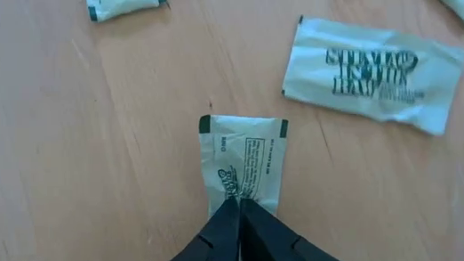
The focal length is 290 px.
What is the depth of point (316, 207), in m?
0.106
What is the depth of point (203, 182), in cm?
11.0
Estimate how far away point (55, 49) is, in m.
0.117
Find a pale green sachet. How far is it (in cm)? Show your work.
Position in the image: (379, 74)
Endpoints: (292, 51), (455, 93)
Apparent span = √((455 - 292)² + (93 - 51)²) = 168 px
Actual span ≈ 6.0 cm
Distance from the camera = focal length · actual span / apparent span = 290 · 6.0 / 168 = 10.4 cm
